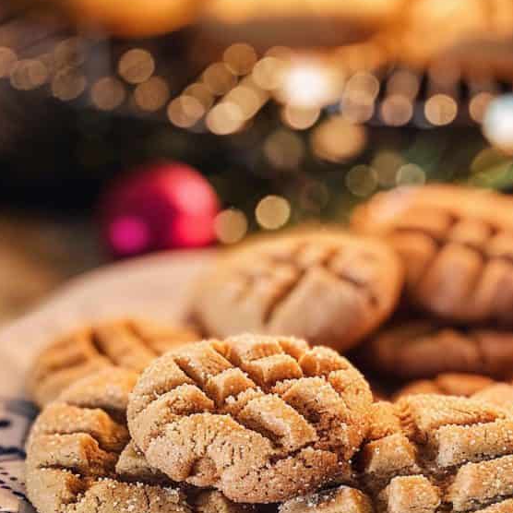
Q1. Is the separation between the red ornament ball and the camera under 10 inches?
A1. nope

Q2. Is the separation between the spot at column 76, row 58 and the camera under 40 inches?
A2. yep

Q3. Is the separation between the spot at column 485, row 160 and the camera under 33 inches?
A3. yep

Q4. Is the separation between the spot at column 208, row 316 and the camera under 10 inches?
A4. nope

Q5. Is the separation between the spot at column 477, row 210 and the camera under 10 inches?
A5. nope

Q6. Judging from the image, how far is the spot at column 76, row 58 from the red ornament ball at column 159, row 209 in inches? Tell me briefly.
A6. Just about 4.3 inches.

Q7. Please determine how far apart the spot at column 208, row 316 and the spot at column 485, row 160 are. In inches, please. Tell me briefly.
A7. They're about 5.3 inches apart.

